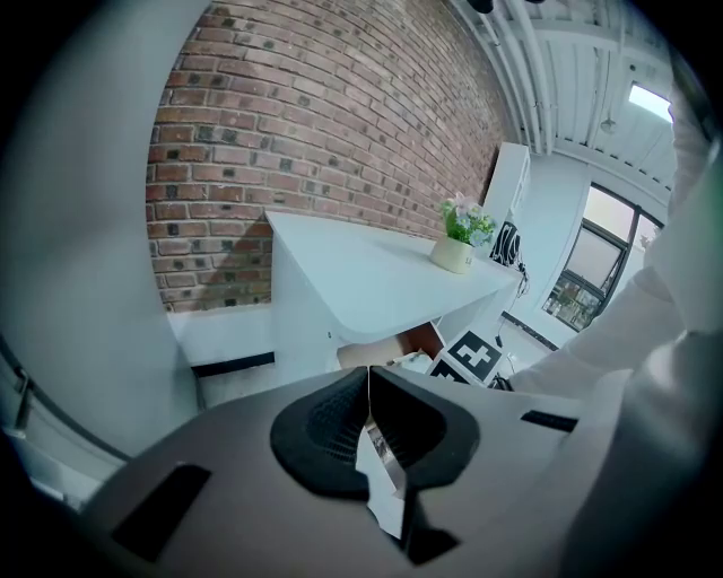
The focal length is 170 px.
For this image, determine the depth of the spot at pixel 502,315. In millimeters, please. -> around 2193 millimeters
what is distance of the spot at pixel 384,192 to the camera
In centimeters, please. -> around 75 centimeters
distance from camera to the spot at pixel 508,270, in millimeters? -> around 1203 millimeters
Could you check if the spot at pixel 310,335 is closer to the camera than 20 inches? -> yep
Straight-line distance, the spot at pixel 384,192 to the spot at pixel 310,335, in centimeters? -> around 75 centimeters
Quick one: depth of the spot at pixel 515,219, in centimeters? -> around 137 centimeters
